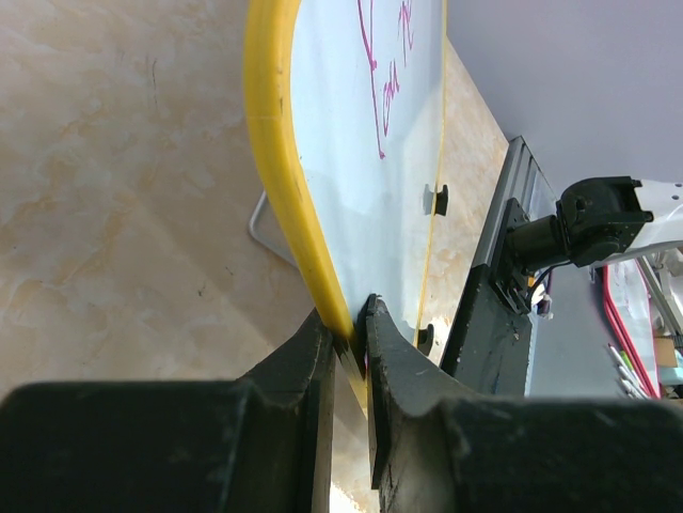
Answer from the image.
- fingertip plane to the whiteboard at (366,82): 0.03 metres
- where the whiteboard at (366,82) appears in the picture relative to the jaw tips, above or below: above
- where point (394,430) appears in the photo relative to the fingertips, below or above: below
